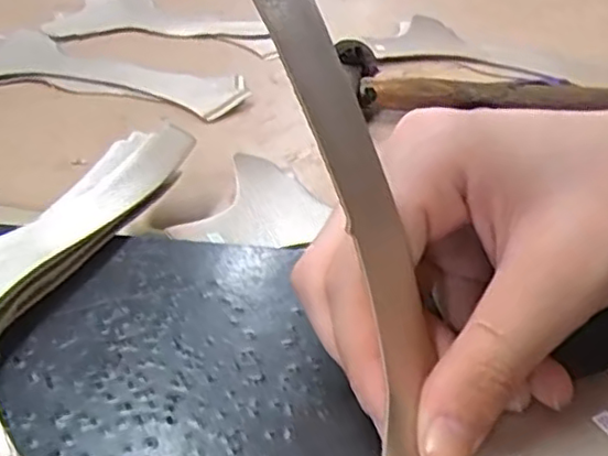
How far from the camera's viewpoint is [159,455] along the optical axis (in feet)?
0.577

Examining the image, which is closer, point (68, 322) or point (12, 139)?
point (68, 322)

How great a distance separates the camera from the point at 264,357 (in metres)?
0.204

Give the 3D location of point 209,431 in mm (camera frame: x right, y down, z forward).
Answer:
(-24, 52, 183)

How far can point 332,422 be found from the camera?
18.6cm

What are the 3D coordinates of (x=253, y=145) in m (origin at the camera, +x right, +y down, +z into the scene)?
(-0.026, -0.043, 0.375)

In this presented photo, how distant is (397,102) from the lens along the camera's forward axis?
1.269ft

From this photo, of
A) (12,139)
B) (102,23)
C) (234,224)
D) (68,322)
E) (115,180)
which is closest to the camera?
(68,322)

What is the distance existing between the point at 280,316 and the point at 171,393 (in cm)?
4.2

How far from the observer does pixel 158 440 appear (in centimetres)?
18.0

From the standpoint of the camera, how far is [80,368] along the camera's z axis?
0.642 ft

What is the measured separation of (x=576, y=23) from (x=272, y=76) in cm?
25.0

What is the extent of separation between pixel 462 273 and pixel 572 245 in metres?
0.047

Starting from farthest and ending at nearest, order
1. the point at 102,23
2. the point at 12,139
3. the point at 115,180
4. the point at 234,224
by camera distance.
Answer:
the point at 102,23
the point at 12,139
the point at 234,224
the point at 115,180

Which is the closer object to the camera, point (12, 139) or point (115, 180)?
point (115, 180)

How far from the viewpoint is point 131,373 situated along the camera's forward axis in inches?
7.70

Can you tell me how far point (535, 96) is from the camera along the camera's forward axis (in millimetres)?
390

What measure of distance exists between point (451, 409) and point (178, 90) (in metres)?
0.303

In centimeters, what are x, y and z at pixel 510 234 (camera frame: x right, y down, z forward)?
(5.0, 0.1, 17.7)

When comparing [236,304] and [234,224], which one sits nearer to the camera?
[236,304]

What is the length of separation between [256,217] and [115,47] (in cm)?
25.7

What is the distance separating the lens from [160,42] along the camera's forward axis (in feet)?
1.649

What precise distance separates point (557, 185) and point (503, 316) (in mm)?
35
